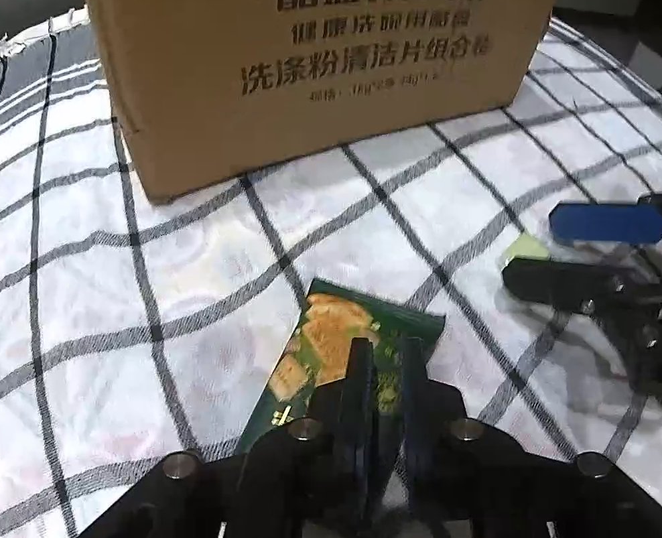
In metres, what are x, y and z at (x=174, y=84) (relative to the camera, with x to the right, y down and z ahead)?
(-0.061, -0.068, 0.137)

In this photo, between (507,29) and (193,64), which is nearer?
(193,64)

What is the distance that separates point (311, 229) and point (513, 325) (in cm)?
9.5

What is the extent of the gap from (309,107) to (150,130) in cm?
7.2

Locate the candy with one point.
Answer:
(529,248)

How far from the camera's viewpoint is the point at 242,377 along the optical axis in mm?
142

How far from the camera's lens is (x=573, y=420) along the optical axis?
0.131 meters

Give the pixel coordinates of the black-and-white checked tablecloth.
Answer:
(57,293)

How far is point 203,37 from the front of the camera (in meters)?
0.127

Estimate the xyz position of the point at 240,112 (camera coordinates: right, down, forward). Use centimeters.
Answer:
(-4.0, -6.5, 16.3)

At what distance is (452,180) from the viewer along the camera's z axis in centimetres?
20.0

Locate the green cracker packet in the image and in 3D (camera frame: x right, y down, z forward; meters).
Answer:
(338, 347), at (0.002, 0.026, 0.138)

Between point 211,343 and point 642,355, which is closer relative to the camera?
point 642,355

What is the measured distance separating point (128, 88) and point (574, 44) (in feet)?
1.367

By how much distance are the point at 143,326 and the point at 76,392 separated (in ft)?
0.132

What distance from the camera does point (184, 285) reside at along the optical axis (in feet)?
0.532

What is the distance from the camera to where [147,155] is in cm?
15.7

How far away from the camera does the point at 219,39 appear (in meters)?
0.130

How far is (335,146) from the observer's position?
209 millimetres
